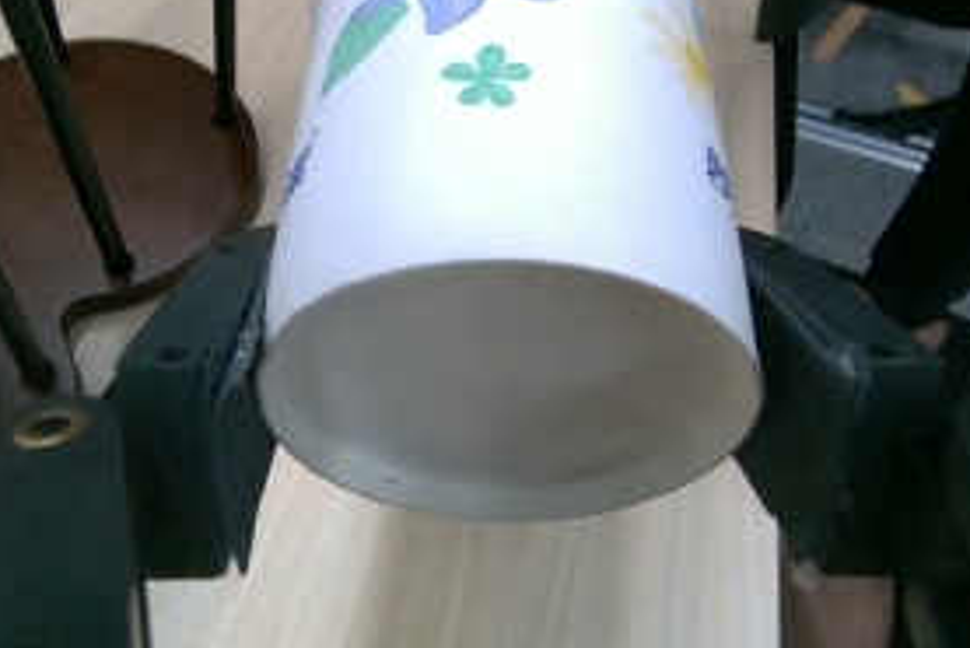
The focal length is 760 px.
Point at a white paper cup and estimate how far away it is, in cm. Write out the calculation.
Position in the image: (509, 376)
Endpoints: (295, 164), (723, 164)
Span in the image = 723 - 295 = 428 px
Physical span ≈ 4.2 cm
Depth = focal length * physical span / span in the image = 760 * 4.2 / 428 = 7.5 cm
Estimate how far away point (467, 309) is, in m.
0.063
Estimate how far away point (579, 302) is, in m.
0.061
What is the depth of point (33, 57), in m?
0.150
